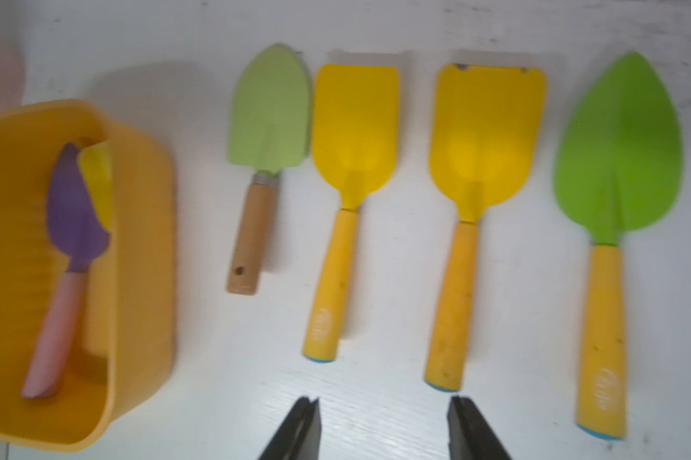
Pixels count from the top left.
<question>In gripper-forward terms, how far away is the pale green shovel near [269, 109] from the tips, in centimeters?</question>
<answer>23.0</answer>
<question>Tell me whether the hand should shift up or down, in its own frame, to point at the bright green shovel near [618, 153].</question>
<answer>up</answer>
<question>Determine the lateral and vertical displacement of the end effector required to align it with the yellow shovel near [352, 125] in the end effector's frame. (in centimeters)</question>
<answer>1.7 to the left and 3.0 up</answer>
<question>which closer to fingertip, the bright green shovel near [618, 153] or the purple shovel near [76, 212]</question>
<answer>bright green shovel</answer>
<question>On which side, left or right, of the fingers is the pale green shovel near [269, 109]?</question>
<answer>left</answer>
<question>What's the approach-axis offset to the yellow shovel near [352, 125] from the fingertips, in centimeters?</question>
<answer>19.9</answer>
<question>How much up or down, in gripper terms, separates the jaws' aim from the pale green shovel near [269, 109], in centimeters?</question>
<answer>3.6 up</answer>
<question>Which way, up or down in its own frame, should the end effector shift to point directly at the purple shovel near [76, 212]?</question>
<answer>down</answer>
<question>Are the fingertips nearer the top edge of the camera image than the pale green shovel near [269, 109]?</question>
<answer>no</answer>
